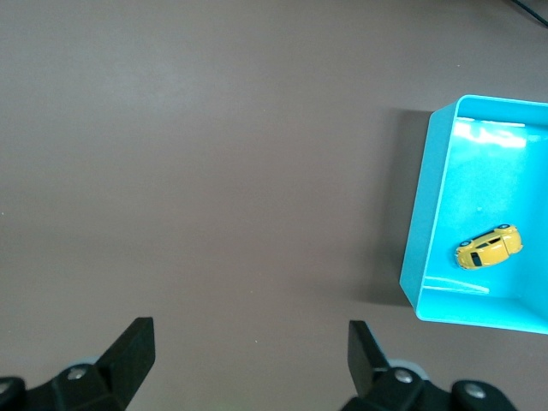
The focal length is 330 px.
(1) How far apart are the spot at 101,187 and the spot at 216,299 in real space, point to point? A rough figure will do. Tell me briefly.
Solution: They're about 275 mm apart.
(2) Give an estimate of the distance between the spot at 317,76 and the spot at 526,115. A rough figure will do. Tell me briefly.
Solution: roughly 310 mm
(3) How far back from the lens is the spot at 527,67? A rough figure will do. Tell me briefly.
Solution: Depth: 517 mm.
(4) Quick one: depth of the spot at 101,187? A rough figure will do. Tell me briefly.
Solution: The spot at 101,187 sits about 559 mm away.
